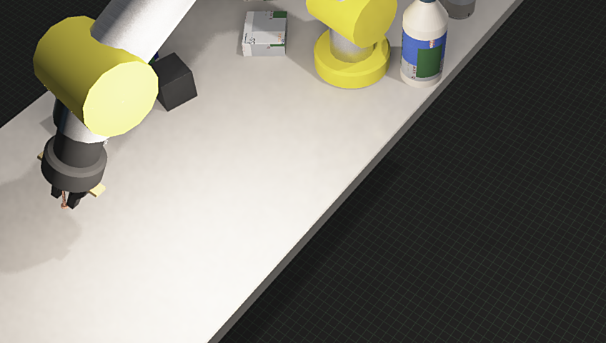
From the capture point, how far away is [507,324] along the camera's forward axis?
6.336ft

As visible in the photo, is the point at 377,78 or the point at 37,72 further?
the point at 377,78

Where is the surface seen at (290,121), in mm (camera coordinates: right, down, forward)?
(-20, -79, 1249)

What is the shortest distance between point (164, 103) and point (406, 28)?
395 millimetres

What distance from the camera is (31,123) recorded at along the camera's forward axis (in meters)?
1.277

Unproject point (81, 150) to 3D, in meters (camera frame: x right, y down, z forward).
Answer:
(-0.258, -0.024, 0.928)

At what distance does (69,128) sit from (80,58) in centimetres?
9.5

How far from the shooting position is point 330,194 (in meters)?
1.158

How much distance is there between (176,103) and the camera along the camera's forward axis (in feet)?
4.184

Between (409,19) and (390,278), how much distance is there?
976mm

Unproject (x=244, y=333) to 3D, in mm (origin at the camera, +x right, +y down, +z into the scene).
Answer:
(-144, 396, 1957)

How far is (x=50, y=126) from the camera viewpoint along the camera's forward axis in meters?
1.272

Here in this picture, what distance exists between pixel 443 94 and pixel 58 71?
1.698 metres

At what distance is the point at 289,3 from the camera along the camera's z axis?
4.658 feet

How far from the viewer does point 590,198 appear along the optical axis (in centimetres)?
214.1

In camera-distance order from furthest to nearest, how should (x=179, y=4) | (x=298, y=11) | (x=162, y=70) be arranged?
(x=298, y=11) → (x=162, y=70) → (x=179, y=4)

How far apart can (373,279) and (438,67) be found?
89.2 centimetres

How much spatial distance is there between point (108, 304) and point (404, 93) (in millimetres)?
556

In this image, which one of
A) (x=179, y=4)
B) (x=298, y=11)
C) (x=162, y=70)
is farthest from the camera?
(x=298, y=11)

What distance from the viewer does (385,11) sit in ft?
3.943

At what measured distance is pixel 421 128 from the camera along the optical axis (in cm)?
232.5
